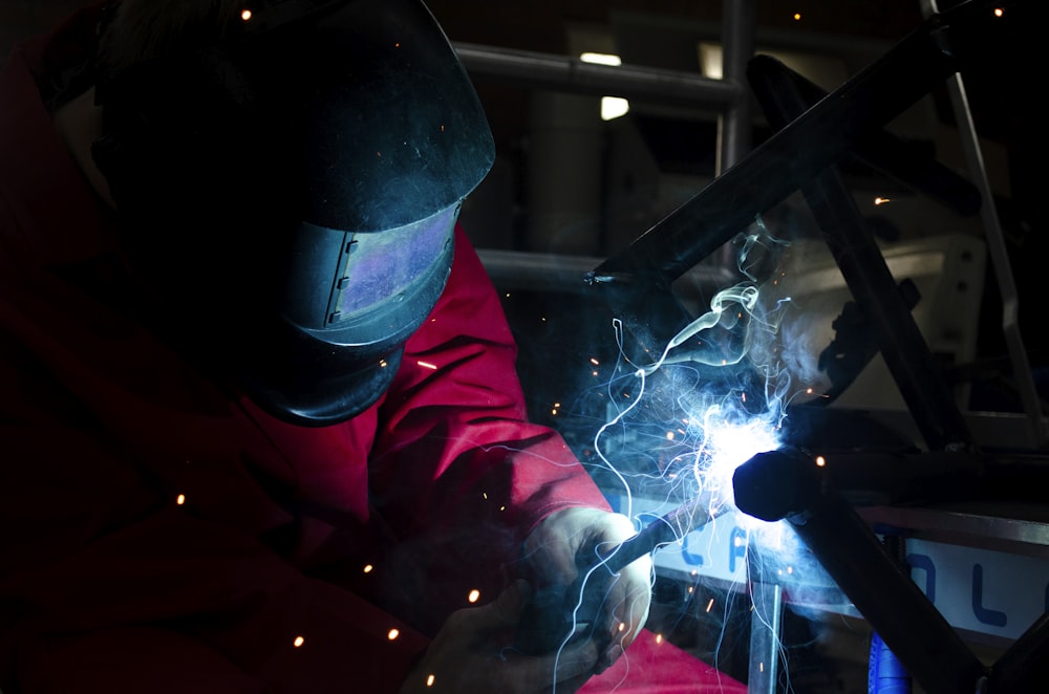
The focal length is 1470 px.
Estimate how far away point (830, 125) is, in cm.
123.0
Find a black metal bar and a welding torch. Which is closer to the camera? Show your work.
Black metal bar: pixel (866, 277), depth ≈ 138.2 cm
Welding torch: pixel (596, 581), depth ≈ 119.4 cm
Comparison: 119.4 < 138.2
Answer: welding torch
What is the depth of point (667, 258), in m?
1.248
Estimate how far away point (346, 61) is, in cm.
118.9
